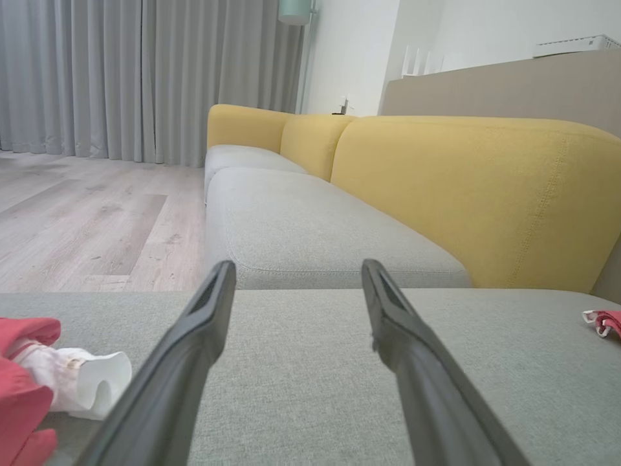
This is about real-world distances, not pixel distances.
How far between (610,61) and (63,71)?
374.2 cm

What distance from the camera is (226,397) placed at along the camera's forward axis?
0.225 metres

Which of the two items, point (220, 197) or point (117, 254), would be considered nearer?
point (220, 197)

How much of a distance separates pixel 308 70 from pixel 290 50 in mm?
435

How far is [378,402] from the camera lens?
240mm

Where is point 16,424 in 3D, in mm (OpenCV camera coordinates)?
(-138, 90, 132)

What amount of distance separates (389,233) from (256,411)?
2.003ft

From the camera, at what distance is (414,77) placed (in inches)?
61.98

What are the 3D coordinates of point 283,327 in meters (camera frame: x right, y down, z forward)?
(-0.028, 0.099, 0.323)

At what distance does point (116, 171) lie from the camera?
2.642 m

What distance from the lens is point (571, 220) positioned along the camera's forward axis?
0.657m

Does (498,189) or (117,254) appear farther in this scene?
(117,254)

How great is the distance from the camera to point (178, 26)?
9.727 feet

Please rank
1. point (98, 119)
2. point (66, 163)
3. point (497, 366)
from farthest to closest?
point (98, 119)
point (66, 163)
point (497, 366)

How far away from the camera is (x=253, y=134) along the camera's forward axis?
265.8 cm

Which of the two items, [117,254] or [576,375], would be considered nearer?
[576,375]

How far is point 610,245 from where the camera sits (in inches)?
28.64

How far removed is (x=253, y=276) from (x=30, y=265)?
39.67 inches

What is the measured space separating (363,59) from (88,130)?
267.3cm

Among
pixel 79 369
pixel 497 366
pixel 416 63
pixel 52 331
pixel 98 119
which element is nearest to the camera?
pixel 79 369

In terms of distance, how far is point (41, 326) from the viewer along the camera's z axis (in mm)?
202

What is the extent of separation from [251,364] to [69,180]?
2541 mm

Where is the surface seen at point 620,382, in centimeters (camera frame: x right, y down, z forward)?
(31.6, 15.3, 31.0)
